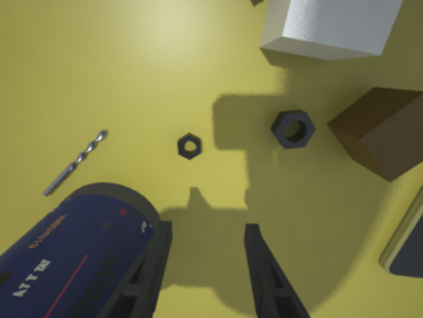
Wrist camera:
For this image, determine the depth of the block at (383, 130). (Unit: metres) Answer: Around 0.096 metres.
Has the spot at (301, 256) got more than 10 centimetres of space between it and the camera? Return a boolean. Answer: True
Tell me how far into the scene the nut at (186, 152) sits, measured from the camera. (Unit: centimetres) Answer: Around 12.7 centimetres.
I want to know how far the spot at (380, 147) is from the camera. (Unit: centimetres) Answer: Around 9.9 centimetres.
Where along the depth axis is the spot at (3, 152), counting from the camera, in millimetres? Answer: Around 129 millimetres.
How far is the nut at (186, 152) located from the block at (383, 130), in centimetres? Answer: Around 9.6 centimetres.
